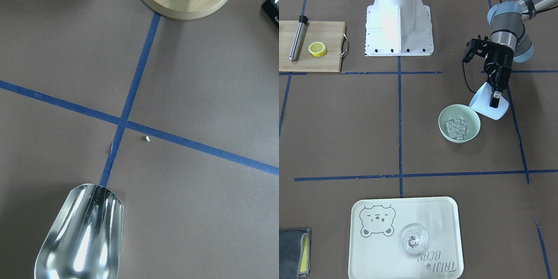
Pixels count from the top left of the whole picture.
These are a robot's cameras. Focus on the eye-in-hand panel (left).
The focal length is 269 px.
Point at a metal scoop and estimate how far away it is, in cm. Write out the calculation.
Location: (81, 238)
Endpoints: (49, 230), (121, 234)
Apparent size = √((121 − 49)² + (234 − 230)²) = 72 px
True size ≈ 8.9 cm
Depth = focal length × true size / apparent size = 269 × 8.9 / 72 = 33.3 cm
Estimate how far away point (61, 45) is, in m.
0.365
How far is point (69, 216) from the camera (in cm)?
33.1
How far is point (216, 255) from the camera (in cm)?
34.9
